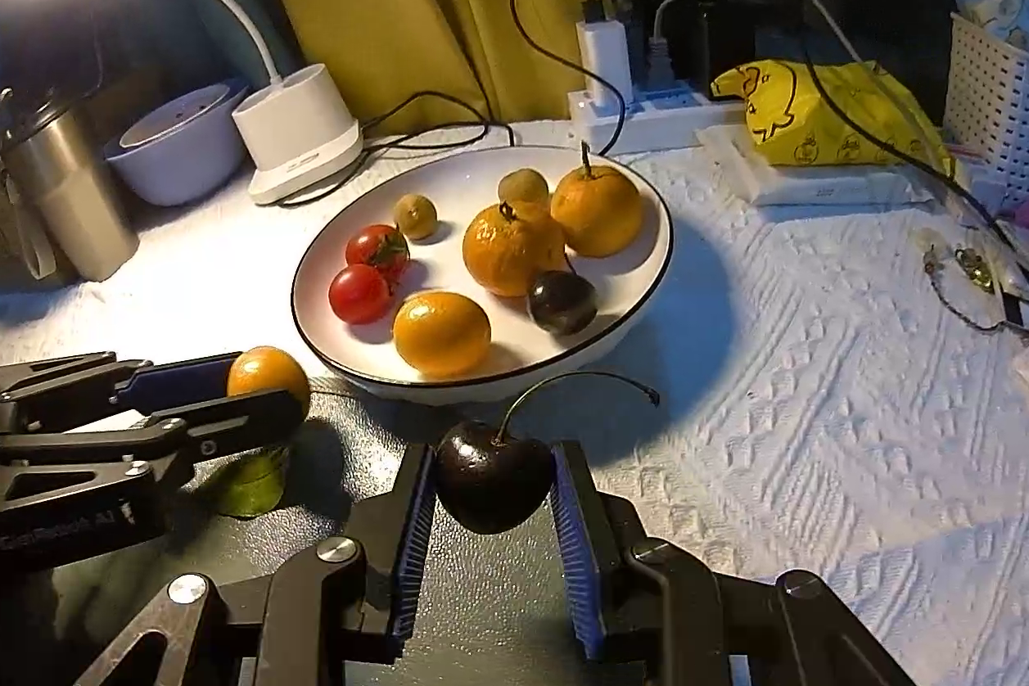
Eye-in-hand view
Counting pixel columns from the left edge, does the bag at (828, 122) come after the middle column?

yes

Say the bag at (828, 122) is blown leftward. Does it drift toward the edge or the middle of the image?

the middle

